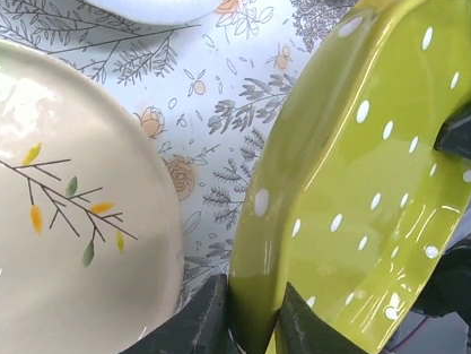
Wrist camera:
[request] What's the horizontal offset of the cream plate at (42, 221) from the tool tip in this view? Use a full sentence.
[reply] To line the gripper up with the cream plate at (42, 221), it needs to move 10.7 cm to the left.
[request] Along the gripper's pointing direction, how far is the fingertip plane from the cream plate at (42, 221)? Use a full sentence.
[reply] To be level with the cream plate at (42, 221), the gripper must still advance 6.7 cm.
